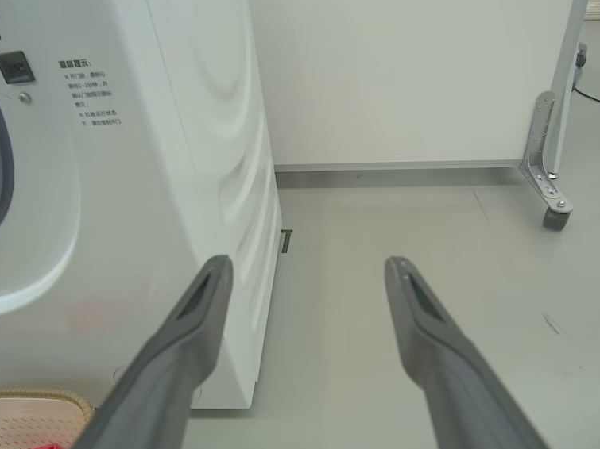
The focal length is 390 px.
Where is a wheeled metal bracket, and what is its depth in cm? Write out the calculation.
Position in the image: (559, 207)
Edges: (534, 109), (552, 228)
Size in the image = √((552 - 534)² + (228 - 109)²) = 120 px
Actual size ≈ 24.8 cm
Depth = focal length · actual size / size in the image = 390 · 24.8 / 120 = 80.6 cm
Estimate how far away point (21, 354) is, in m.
0.442
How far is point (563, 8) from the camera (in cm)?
67.2
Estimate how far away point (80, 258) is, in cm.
34.4
